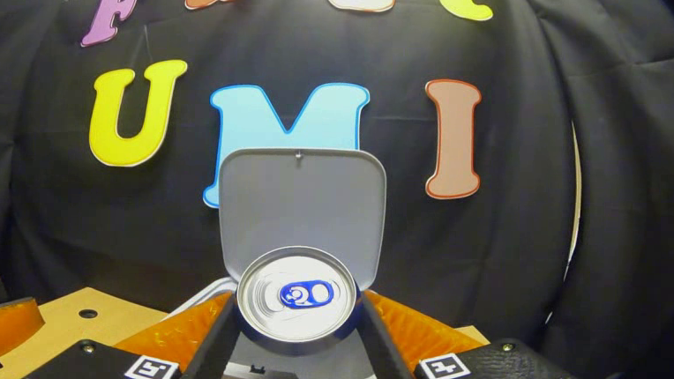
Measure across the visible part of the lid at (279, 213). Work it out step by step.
Physical size ~ 18.8 cm
Endpoints: (220, 210), (383, 221)
Apparent size = sqrt((383 - 220)**2 + (221 - 210)**2) = 163 px
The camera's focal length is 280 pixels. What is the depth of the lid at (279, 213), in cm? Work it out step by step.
Distance from the camera = focal length * physical size / apparent size = 280 * 18.8 / 163 = 32.3 cm
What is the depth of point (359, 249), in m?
0.30
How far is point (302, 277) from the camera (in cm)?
13.3
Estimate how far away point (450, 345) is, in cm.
7.8
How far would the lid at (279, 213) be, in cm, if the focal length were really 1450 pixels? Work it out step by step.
Distance from the camera = focal length * physical size / apparent size = 1450 * 18.8 / 163 = 167.2 cm
